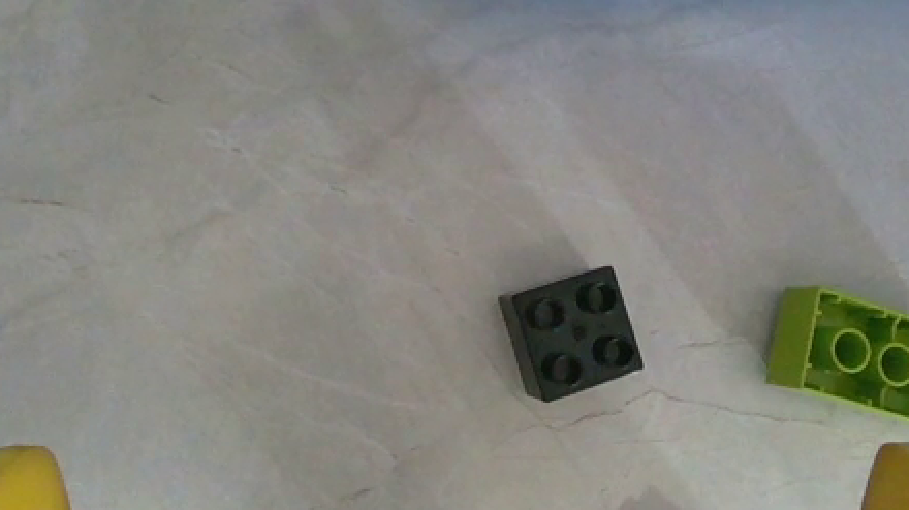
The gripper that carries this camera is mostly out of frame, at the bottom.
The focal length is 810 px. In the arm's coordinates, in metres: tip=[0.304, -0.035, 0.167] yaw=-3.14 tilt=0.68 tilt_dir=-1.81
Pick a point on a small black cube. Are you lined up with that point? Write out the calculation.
Small black cube: pixel (573, 331)
Going straight down, the gripper lands at: (366, 406)
Error right in the image ≈ 0.057 m
Error up in the image ≈ 0.021 m
Image right, in the arm's axes = (cos(yaw), sin(yaw)) = (cos(-3.14), sin(-3.14)) = (-1.000, -0.002)
Image up, in the arm's axes = (-sin(yaw), cos(yaw)) = (0.002, -1.000)
Move = error right * image right + error up * image up = 0.057 * (-1.000, -0.002) + 0.021 * (0.002, -1.000) = (-0.057, -0.021) m
Goal = tip + move = (0.304, -0.035) + (-0.057, -0.021) = (0.247, -0.056) m
Length of the move = sqrt((-0.057)^2 + (-0.021)^2) = 0.061 m
Lined up (within 0.02 m)? 0.061 >= 0.02, so no
